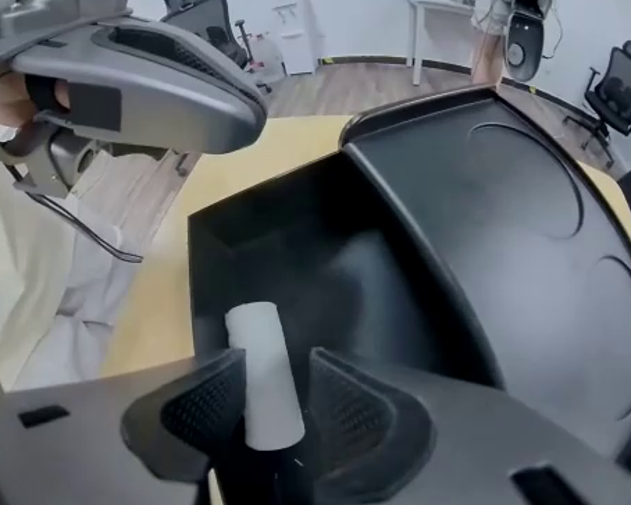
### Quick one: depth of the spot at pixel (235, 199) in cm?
13 cm

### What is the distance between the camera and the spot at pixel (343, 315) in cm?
14 cm

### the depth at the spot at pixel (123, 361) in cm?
15 cm

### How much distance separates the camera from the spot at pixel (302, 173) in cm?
13 cm

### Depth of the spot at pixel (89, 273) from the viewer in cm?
18 cm

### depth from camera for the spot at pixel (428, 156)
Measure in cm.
10 cm

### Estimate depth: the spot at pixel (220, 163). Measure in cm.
23 cm

